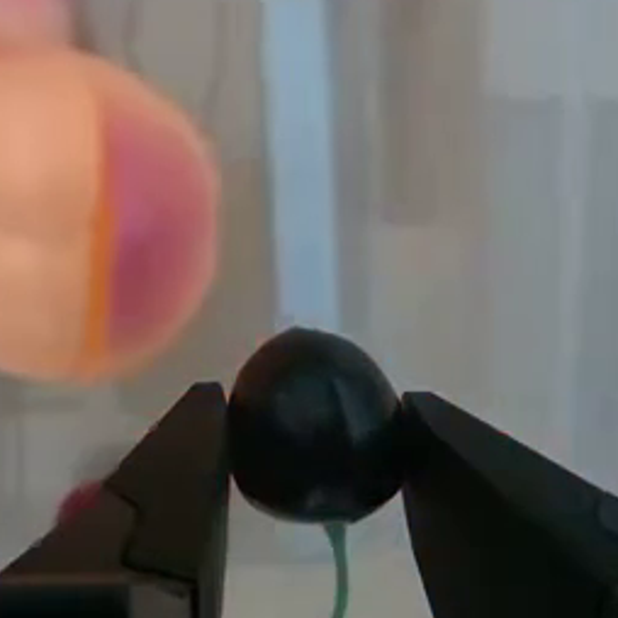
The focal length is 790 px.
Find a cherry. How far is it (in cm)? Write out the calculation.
Location: (312, 424)
Opposite edges: (244, 495), (392, 495)
Size in pixels = 392 - 244 = 148 px
Actual size: about 1.9 cm
Distance from the camera = focal length * actual size / size in pixels = 790 * 1.9 / 148 = 10.1 cm
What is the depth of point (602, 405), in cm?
16.4
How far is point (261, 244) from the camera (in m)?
0.159
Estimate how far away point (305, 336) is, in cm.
10.4
